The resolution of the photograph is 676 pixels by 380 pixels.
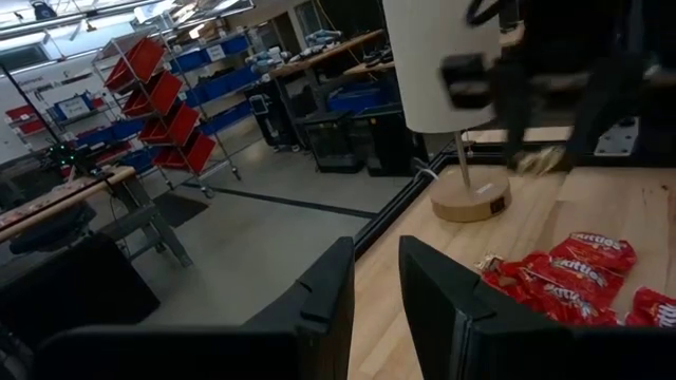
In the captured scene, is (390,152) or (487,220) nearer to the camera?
(487,220)

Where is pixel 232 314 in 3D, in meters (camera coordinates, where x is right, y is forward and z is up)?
(-0.614, 1.949, -0.693)

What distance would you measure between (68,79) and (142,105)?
1922mm

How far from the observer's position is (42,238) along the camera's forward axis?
8.616 ft

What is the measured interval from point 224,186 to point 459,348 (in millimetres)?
4254

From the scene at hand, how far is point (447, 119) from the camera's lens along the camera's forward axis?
19.92 inches

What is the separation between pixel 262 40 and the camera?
5.143 metres

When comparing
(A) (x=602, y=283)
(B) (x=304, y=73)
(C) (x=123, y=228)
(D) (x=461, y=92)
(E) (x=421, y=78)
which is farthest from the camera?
(B) (x=304, y=73)

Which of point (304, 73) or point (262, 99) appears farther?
point (262, 99)

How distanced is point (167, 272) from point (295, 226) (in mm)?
1070

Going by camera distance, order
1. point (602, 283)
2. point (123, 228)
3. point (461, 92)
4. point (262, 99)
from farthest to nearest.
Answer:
point (262, 99) → point (123, 228) → point (602, 283) → point (461, 92)

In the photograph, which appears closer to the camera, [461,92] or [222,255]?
[461,92]

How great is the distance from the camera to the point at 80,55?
4448 mm

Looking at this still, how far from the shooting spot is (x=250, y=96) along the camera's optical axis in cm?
417.4

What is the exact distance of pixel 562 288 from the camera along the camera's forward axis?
37.4 centimetres

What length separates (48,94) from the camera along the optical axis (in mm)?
4250

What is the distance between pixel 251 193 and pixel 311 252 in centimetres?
156.0

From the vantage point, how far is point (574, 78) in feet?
0.814

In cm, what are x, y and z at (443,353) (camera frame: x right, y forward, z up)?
(2.1, 7.0, -3.3)

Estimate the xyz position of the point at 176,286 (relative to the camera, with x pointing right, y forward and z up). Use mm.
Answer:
(-1166, 2429, -669)

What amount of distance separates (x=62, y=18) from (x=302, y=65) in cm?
347.6

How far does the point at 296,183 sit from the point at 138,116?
1725mm

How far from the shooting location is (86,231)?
2.841 metres
